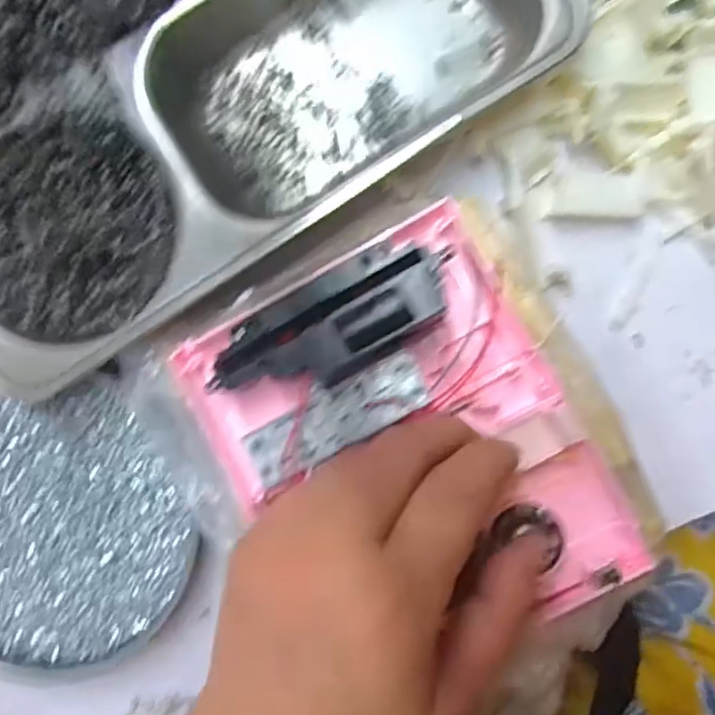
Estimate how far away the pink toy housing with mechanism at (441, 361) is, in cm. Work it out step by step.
Endpoints: (346, 253), (549, 621)
Actual size ~ 17.0 cm
Apparent size = sqrt((549 - 346)**2 + (621 - 253)**2) = 420 px
Focal length ~ 650 px
Depth = focal length * actual size / apparent size = 650 * 17.0 / 420 = 26.3 cm
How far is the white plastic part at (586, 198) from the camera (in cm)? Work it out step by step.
Endpoints: (544, 196), (641, 197)
Actual size ~ 4.2 cm
Apparent size = sqrt((641 - 544)**2 + (197 - 196)**2) = 97 px
Depth = focal length * actual size / apparent size = 650 * 4.2 / 97 = 28.1 cm
